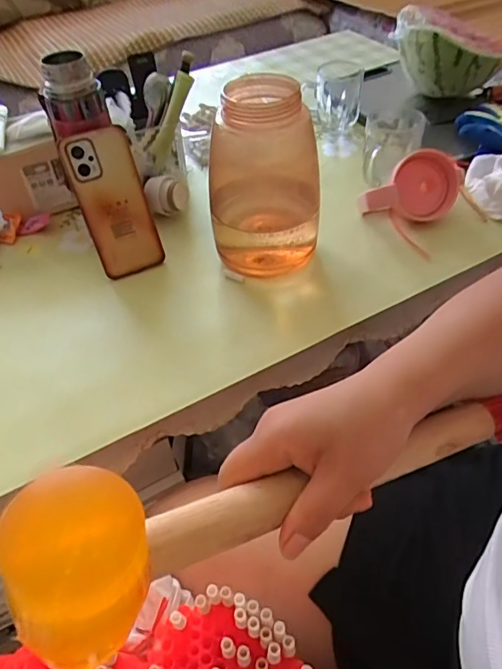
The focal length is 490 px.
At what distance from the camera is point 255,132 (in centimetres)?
48.4

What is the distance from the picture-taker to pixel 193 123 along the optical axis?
0.882 m

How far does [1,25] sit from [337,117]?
1.335 m

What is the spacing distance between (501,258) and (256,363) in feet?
1.131

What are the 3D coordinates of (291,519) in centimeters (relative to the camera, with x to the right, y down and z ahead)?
(2.2, 10.2, 27.3)

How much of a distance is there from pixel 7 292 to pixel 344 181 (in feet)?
1.638

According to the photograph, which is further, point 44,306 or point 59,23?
point 59,23

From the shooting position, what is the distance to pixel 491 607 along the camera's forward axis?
1.185 feet

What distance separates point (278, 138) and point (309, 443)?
1.112 ft

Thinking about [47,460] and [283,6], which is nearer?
[47,460]

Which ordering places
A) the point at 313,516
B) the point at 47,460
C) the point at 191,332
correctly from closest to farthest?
the point at 313,516
the point at 47,460
the point at 191,332

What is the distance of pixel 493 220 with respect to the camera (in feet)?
2.161

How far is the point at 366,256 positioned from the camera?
62.6 centimetres

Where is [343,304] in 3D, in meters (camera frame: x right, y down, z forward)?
(0.106, -0.034, 0.567)

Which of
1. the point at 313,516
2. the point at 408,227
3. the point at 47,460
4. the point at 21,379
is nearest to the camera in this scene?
the point at 313,516

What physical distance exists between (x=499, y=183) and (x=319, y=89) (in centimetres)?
36.5

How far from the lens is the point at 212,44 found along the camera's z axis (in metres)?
1.478

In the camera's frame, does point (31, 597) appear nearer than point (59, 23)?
Yes

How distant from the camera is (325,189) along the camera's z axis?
2.420ft

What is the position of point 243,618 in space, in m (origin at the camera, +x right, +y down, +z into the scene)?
(-0.005, 0.176, 0.306)

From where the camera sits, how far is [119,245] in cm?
59.1

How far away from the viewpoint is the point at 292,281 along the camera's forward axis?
0.588 meters

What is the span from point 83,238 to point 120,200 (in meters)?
0.110
